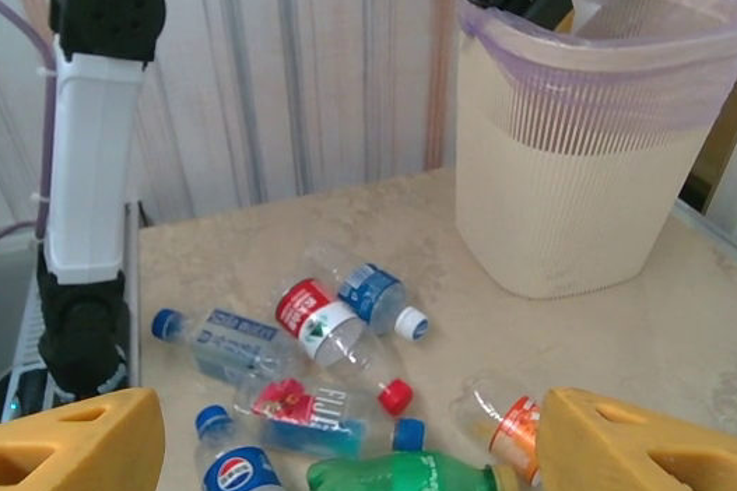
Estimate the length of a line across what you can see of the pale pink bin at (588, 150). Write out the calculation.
Real size: about 24.3 cm
Opposite edges: (458, 91), (691, 164)
Size in the image = sqrt((691 - 458)^2 + (164 - 91)^2) = 244 px
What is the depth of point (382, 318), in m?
0.563
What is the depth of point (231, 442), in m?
0.459
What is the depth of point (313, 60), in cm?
78.2
